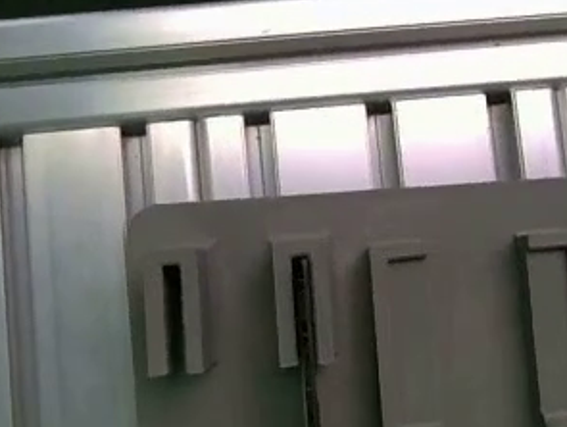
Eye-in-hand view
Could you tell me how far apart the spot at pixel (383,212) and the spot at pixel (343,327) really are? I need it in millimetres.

37 millimetres

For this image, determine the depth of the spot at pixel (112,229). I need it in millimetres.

241 millimetres

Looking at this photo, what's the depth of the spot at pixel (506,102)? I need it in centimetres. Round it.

25 centimetres

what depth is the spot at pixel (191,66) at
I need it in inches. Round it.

10 inches

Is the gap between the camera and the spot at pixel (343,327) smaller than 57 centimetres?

yes

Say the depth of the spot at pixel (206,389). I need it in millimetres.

232 millimetres

